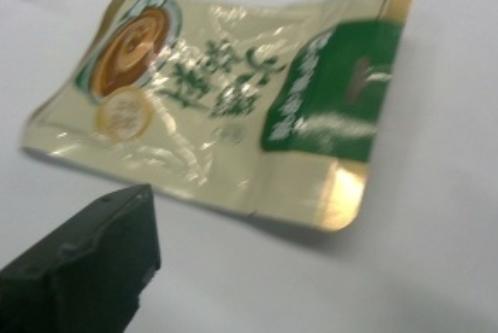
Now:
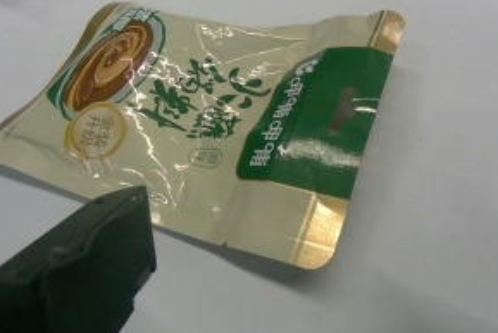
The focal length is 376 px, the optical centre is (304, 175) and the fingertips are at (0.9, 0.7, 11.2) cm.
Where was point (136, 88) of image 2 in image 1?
[159, 72]
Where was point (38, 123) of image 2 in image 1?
[68, 109]
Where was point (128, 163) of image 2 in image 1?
[157, 142]
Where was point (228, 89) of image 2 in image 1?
[246, 67]
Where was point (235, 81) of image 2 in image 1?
[252, 60]
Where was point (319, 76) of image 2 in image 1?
[332, 50]
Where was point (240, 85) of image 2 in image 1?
[257, 63]
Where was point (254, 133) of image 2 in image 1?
[273, 108]
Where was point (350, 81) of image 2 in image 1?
[362, 54]
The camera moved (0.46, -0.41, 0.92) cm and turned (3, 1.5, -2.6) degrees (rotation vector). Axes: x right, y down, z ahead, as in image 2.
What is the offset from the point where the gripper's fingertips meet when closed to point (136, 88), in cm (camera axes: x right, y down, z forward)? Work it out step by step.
Same point in image 1: (159, 72)
Lens distortion: small
Corrected for the turn = (159, 72) rotated by (-3, -1.5, 2.6) degrees = (154, 85)
Parallax in x = 154 − 136 = 18 px
Pixels from centre = 154 − 304 = -150 px
Depth = (focal length × move right − pixels from centre × move ahead) / parallax = (376 × 0.46 − (-150) × 0.92) / 18 = (172.96 − (-138)) / 18 = 310.96 / 18 = 17.3 cm
Right of the camera = (x − centre x) × depth / focal length = (136 − 304) × 17.3 / 376 = -7.7 cm
Down from the camera = (y − centre y) × depth / focal length = (88 − 175) × 17.3 / 376 = -4.0 cm
Offset = (right, down, depth) − fingertips = (-7.7, -4.0, 17.3) − (0.9, 0.7, 11.2) = (-8.6, -4.7, 6.1) cm
Between the fingers? no
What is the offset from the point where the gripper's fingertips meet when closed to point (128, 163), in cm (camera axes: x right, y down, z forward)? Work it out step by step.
Same point in image 1: (157, 142)
Lens distortion: small, but the shift is too small to rely on once the turn is undone
Depth ≈ 16.3 cm
Right of the camera = (x − centre x) × depth / focal length = (128 − 304) × 16.3 / 376 = -7.6 cm
Down from the camera = (y − centre y) × depth / focal length = (163 − 175) × 16.3 / 376 = -0.5 cm
Offset = (right, down, depth) − fingertips = (-7.6, -0.5, 16.3) − (0.9, 0.7, 11.2) = (-8.5, -1.2, 5.1) cm
Between the fingers? no
